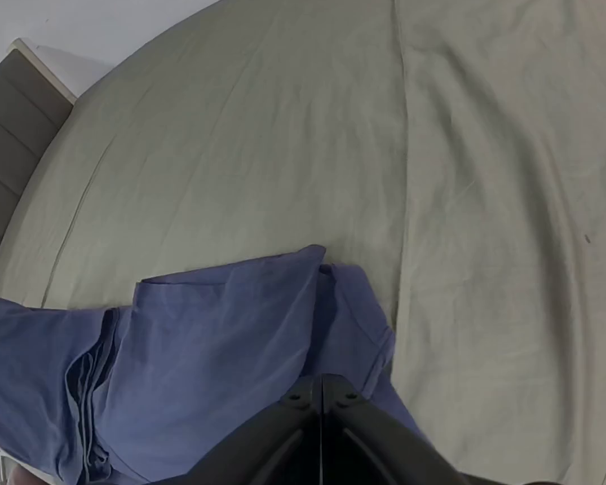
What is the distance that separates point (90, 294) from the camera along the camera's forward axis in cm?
31.6

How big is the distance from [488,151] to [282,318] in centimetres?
19.4

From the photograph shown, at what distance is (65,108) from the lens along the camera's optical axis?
937 mm

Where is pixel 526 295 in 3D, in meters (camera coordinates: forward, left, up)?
(0.158, -0.132, -0.031)

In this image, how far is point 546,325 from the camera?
145 millimetres

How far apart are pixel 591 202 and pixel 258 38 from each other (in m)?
0.522

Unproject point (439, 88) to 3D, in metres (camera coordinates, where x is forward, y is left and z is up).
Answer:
(0.261, -0.127, 0.146)

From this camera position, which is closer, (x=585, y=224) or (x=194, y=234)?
(x=585, y=224)

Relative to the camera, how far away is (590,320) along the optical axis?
0.133m

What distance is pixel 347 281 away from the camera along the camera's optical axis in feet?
0.655

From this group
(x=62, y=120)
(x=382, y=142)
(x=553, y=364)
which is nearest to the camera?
(x=553, y=364)

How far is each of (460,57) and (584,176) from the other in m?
0.182

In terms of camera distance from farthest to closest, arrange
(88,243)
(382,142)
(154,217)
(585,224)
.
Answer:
(88,243) > (154,217) > (382,142) > (585,224)

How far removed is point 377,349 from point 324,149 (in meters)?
0.177

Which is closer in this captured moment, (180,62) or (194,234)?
(194,234)

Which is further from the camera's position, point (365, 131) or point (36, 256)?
point (36, 256)

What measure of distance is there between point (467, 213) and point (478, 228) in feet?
0.045

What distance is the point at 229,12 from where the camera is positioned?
0.649 meters

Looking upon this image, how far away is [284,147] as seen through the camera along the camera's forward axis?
296 millimetres

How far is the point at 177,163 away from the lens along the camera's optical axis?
36.0cm

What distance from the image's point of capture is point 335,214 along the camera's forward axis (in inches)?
9.36

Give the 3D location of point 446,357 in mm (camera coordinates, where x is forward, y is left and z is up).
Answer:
(162, -81, -65)

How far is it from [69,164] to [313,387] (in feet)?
2.452
